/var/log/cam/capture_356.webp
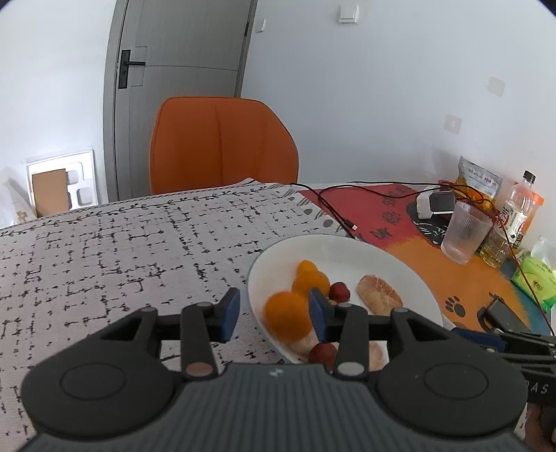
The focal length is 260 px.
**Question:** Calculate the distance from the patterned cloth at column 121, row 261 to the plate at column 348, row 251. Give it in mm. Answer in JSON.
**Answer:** {"result_mm": 277}

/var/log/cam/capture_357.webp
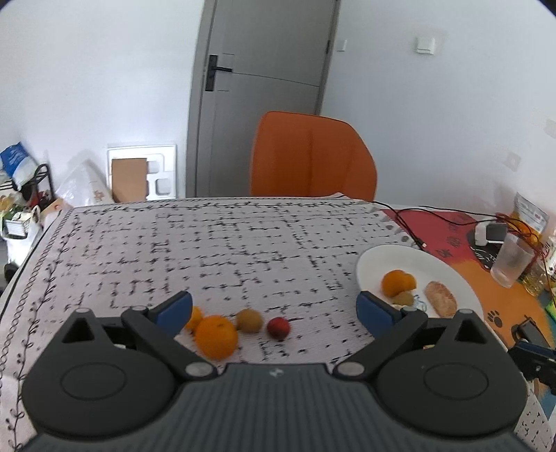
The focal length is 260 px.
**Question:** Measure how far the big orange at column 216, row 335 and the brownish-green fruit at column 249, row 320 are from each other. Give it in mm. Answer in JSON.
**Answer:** {"result_mm": 46}

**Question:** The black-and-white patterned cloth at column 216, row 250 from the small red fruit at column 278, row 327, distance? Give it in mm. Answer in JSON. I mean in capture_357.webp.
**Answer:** {"result_mm": 156}

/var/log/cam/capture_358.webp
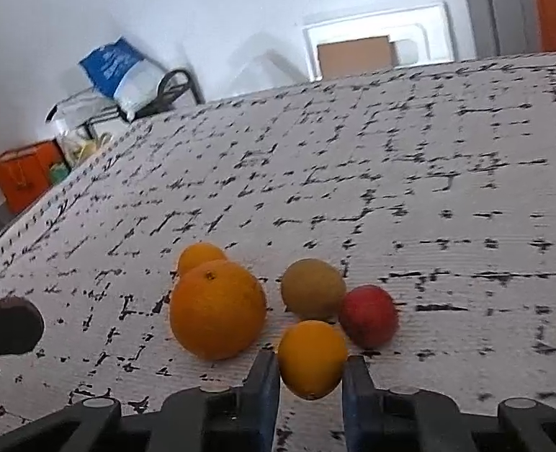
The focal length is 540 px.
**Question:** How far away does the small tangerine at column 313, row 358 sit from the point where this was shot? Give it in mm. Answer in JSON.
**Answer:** {"result_mm": 129}

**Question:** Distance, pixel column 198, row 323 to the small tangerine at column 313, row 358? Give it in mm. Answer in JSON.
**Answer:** {"result_mm": 91}

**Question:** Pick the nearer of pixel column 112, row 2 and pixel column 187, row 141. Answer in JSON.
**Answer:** {"result": "pixel column 187, row 141"}

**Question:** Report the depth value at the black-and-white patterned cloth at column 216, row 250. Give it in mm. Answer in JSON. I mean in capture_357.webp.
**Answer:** {"result_mm": 356}

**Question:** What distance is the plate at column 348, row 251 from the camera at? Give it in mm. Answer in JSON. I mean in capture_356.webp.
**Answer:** {"result_mm": 316}

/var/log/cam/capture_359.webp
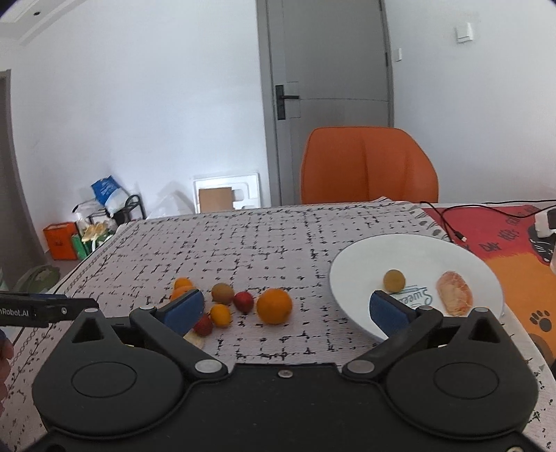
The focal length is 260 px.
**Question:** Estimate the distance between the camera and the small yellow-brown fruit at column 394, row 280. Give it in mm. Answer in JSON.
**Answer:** {"result_mm": 277}

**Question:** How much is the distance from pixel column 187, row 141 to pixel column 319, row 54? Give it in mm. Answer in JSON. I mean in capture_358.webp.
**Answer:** {"result_mm": 1338}

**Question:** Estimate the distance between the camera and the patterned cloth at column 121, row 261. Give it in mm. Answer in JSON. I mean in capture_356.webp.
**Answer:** {"result_mm": 266}

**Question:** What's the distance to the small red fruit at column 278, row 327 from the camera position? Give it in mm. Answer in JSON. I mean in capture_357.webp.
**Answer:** {"result_mm": 245}

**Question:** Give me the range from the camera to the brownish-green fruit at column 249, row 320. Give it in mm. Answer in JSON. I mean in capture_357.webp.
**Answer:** {"result_mm": 248}

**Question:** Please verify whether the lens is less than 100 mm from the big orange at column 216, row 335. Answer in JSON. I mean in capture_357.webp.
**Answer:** {"result": false}

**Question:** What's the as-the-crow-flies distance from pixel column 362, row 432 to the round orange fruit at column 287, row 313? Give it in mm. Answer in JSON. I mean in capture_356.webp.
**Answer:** {"result_mm": 149}

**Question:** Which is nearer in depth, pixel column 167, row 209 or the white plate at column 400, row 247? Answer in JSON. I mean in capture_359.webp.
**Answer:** {"result": "white plate at column 400, row 247"}

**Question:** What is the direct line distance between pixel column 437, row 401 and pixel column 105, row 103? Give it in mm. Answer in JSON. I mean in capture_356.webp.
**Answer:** {"result_mm": 1648}

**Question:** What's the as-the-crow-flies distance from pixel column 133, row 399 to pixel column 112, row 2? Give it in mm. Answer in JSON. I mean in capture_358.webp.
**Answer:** {"result_mm": 1991}

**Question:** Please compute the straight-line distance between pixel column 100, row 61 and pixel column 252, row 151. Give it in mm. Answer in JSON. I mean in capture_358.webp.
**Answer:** {"result_mm": 1657}

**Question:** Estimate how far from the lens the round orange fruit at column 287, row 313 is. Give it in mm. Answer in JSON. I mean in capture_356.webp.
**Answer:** {"result_mm": 186}

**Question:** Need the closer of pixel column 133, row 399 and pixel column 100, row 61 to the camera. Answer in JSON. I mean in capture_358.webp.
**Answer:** {"result": "pixel column 133, row 399"}

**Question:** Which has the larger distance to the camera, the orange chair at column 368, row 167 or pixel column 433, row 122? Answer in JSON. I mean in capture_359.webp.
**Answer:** {"result": "pixel column 433, row 122"}

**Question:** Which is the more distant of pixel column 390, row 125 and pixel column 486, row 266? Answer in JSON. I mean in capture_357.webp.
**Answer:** {"result": "pixel column 390, row 125"}

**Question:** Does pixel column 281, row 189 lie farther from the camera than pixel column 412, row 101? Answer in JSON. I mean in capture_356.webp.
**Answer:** {"result": false}

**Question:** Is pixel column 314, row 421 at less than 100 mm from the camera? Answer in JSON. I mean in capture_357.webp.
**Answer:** {"result": true}

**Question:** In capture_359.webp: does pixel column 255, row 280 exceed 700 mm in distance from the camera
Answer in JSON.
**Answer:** {"result": false}

